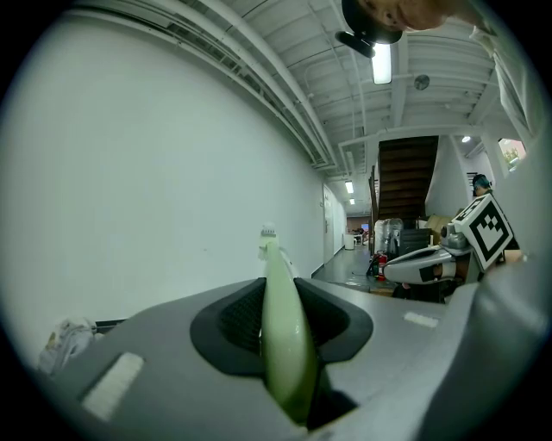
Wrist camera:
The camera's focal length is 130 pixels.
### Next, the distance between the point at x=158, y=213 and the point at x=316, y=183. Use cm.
259.9 cm.

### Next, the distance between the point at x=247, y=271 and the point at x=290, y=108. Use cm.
165.9 cm.

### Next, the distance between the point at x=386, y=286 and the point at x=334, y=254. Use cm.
214.4 cm.

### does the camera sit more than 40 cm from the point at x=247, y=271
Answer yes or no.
Yes.

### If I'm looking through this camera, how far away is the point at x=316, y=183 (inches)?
101.8 in.

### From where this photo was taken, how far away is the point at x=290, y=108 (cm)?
114.2 cm.

